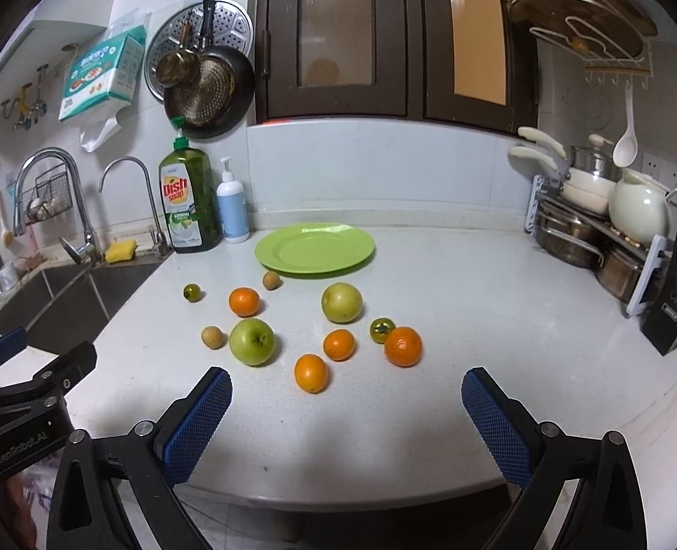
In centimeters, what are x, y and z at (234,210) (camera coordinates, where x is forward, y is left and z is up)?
(54.8, 21.8, 13.6)

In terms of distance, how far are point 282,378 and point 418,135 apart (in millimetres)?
564

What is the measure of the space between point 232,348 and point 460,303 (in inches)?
12.20

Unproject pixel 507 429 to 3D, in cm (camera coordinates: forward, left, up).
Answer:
(6.6, -5.3, -4.8)

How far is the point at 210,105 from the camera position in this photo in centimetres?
47.4

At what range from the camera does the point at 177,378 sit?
26.2cm

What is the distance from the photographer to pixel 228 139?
554mm

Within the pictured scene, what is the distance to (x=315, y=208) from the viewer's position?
63.9 cm

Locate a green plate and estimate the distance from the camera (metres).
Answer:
(314, 248), 0.535 metres

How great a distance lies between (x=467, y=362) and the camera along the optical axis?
0.914ft

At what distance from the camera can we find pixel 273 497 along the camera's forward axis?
0.160 meters

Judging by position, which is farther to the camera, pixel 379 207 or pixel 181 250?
pixel 379 207

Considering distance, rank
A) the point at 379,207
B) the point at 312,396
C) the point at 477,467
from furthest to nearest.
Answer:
the point at 379,207, the point at 312,396, the point at 477,467

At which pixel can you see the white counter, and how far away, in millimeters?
(456, 299), 388 millimeters

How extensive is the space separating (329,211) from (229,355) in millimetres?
428

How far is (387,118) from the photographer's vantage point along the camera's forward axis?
1.957ft

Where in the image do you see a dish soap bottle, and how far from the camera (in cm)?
(189, 200), 49.6 cm

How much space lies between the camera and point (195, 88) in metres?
0.447

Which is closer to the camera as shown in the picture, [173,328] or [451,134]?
[173,328]

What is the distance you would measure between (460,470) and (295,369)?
178mm
